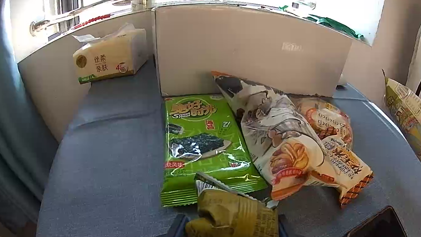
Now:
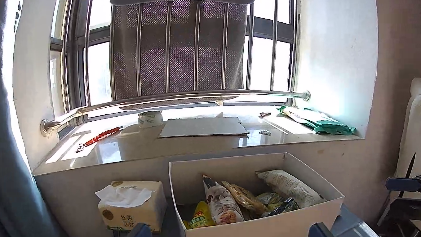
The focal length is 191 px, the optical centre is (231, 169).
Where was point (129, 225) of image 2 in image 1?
[101, 68]
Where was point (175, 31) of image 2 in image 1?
out of view
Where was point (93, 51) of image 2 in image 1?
out of view
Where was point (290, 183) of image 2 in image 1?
hidden
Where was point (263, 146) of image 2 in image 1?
hidden
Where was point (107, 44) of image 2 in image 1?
out of view
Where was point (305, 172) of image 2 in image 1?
hidden
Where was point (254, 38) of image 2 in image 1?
out of view
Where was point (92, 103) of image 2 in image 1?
[85, 6]
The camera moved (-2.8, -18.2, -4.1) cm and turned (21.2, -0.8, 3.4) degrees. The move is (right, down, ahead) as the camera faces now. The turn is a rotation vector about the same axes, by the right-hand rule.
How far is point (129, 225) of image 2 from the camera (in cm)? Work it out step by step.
Same point in image 1: (101, 68)
Lens distortion: too large to triangulate
Depth ≈ 34.5 cm
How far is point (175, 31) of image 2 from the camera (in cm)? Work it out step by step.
Same point in image 1: out of view, so can't triangulate
Depth ≈ 62.9 cm
